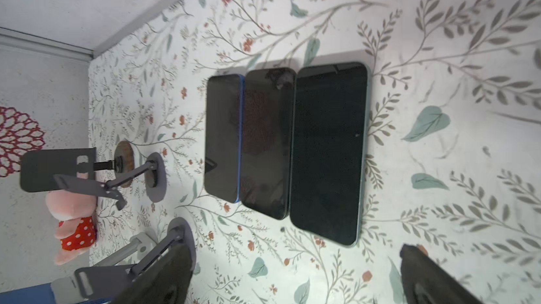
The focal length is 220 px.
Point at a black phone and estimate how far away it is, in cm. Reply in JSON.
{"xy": [332, 86], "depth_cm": 19.0}
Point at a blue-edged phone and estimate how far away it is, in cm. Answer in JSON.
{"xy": [225, 86], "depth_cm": 26.9}
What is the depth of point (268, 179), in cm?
23.5
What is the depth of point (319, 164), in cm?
19.9
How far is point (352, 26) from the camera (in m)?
0.19
